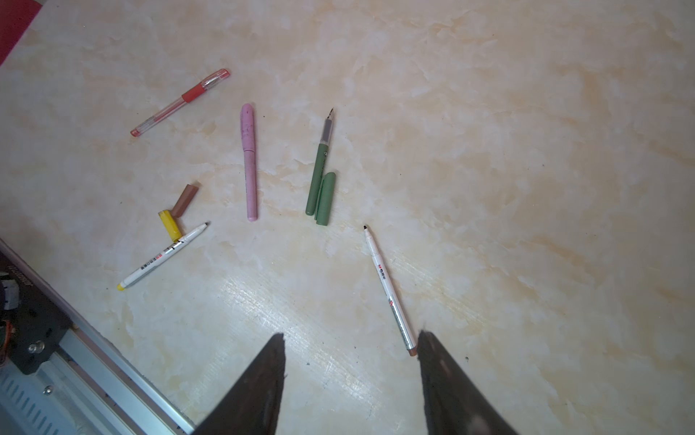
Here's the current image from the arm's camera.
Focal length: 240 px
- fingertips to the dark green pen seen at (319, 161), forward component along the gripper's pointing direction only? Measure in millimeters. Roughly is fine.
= 215
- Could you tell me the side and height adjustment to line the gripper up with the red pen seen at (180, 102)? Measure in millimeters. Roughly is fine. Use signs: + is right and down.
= [-224, -58]
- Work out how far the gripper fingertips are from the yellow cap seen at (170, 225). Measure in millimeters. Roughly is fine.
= 297
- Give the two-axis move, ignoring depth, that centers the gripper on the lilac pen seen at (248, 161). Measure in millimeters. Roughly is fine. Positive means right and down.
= [-121, 0]
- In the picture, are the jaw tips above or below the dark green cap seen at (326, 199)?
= below
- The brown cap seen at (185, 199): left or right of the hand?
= left
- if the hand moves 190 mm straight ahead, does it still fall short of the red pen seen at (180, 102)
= yep
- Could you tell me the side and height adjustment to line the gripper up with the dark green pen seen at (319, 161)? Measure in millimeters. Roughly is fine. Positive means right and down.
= [-33, -3]
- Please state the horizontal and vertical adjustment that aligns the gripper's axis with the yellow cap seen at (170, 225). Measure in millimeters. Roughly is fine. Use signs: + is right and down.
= [-216, 64]
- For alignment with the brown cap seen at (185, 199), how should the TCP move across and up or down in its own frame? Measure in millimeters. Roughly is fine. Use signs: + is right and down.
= [-202, 41]
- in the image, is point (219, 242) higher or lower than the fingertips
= higher
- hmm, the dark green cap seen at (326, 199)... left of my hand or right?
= left
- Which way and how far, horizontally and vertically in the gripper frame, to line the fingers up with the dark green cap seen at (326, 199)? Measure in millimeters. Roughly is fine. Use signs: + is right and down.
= [-25, 30]
